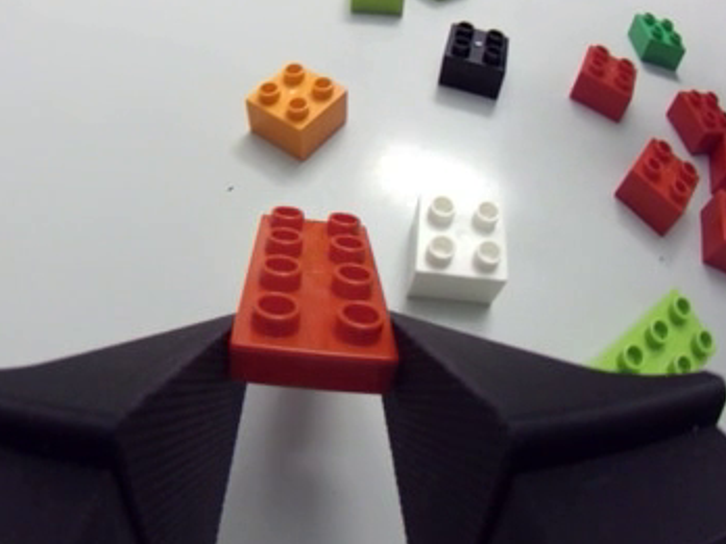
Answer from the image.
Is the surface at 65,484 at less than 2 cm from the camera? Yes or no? No.
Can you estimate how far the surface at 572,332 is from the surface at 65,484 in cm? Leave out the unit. 16.6
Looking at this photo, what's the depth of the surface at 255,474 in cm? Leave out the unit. 13.6
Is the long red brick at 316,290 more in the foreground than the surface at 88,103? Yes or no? Yes.
